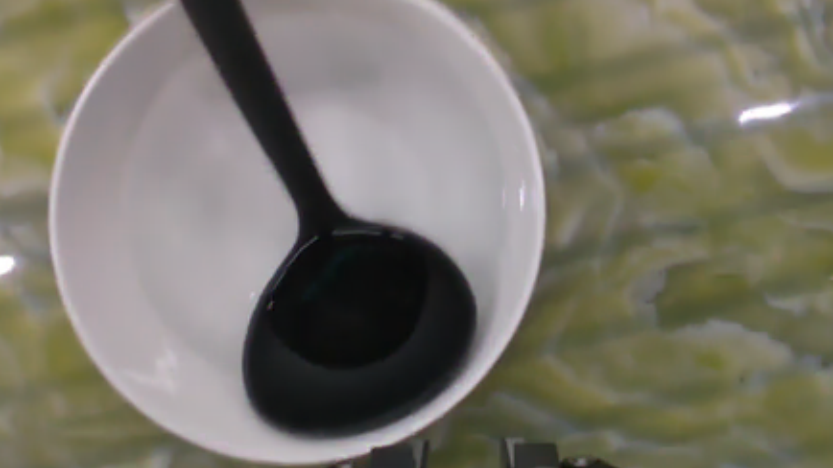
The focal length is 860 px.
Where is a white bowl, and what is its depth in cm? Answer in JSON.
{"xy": [173, 210], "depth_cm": 37.0}
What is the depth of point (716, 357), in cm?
41.5
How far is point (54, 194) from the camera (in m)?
0.32
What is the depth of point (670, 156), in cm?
40.6
